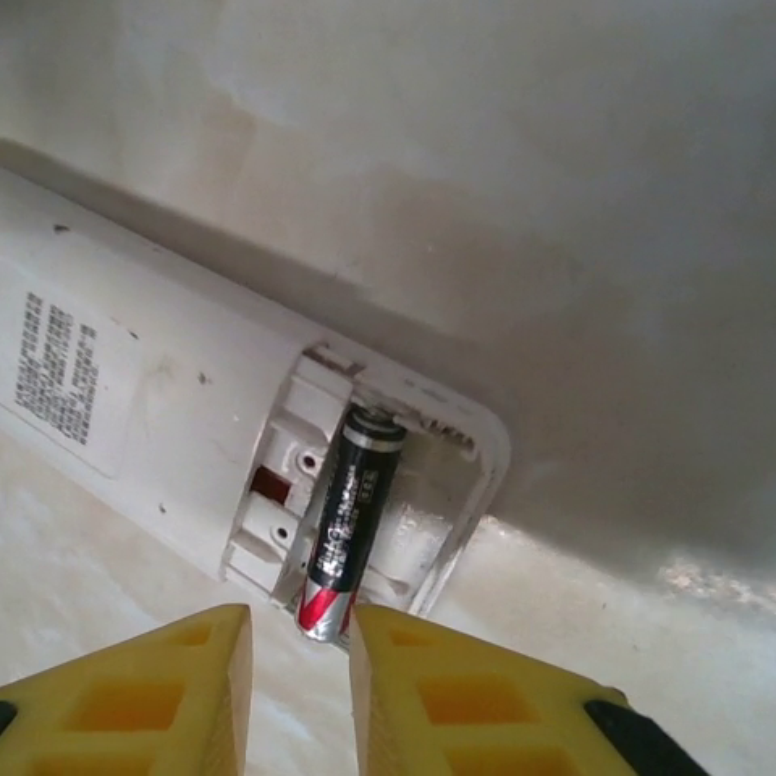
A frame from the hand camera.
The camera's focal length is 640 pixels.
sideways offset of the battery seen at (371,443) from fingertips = 1.1 centimetres to the right.
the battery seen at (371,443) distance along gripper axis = 1.8 centimetres.
